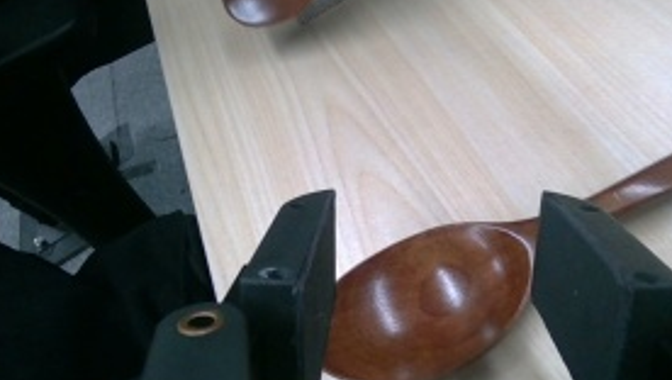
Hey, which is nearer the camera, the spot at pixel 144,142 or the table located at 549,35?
The table located at 549,35
